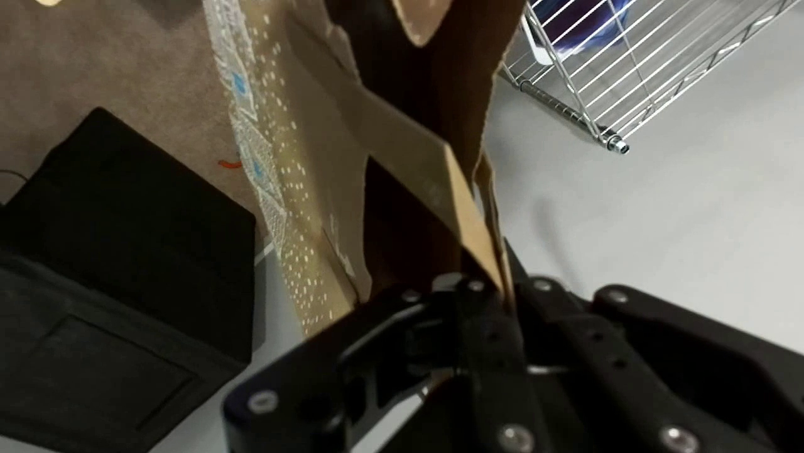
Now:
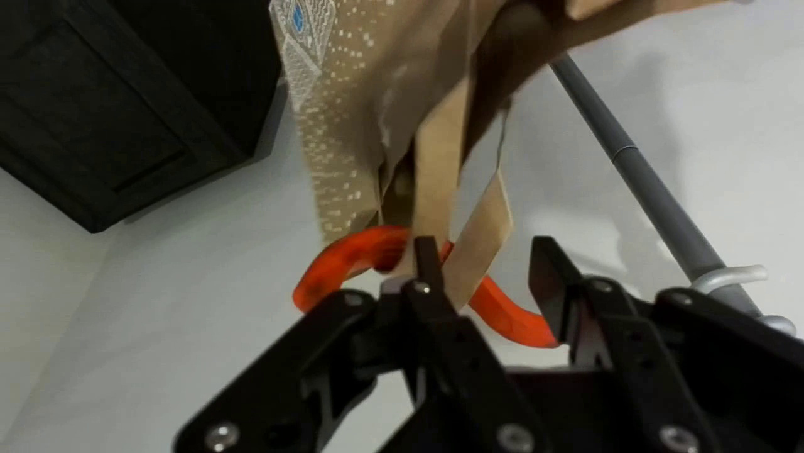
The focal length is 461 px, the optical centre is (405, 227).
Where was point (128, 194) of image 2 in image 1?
[149, 426]
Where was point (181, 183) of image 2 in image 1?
[193, 402]
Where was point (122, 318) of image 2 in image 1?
out of view
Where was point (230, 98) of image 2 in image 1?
[218, 315]
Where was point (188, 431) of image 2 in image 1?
on the gripper
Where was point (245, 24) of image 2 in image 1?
[214, 237]
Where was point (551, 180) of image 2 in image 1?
hidden
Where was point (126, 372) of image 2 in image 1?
out of view
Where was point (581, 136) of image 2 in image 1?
hidden
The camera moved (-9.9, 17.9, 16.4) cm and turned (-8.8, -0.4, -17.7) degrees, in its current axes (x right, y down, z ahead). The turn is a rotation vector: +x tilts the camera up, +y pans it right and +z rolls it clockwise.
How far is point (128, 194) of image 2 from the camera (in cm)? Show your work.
Same point in image 1: (149, 426)
Lens distortion: small
Without the rotation = (149, 426) rotated by (8.8, 0.4, 17.7) degrees = (127, 266)
Disparity in y = 266 - 194 = 72 px
Pixels from centre = 266 - 227 = 39 px
Depth = (focal length * move down - pixels from centre * move ahead) / disparity = (461 * 17.9 - 39 * 16.4) / 72 = (8251.9 - 639.6) / 72 = 7612.3 / 72 = 105.7 cm
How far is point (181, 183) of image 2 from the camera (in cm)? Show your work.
Same point in image 1: (193, 402)
Lens distortion: small
Without the rotation = (193, 402) rotated by (8.8, 0.4, 17.7) degrees = (173, 257)
Disparity in y = 257 - 183 = 74 px
Pixels from centre = 257 - 227 = 30 px
Depth = (focal length * move down - pixels from centre * move ahead) / disparity = (461 * 17.9 - 30 * 16.4) / 74 = (8251.9 - 492) / 74 = 7759.9 / 74 = 104.9 cm
